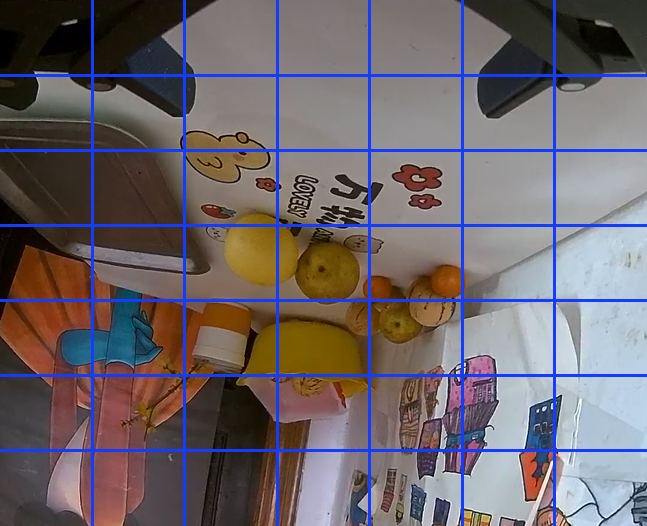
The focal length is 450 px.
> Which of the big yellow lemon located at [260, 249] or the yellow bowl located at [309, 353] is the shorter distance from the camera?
The big yellow lemon.
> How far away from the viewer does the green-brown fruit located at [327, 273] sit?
37.4 centimeters.
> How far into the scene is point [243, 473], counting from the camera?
93.7 centimeters.
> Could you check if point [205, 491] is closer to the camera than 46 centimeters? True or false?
False.
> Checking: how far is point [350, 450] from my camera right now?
74.6 centimeters.
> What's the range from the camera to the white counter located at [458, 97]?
19.2 centimeters.
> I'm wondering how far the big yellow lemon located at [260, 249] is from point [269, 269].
1.8 centimeters.
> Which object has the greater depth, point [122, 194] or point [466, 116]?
Point [122, 194].
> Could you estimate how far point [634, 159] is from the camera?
19.5 centimeters.
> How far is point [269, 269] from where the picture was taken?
34.5 centimeters.
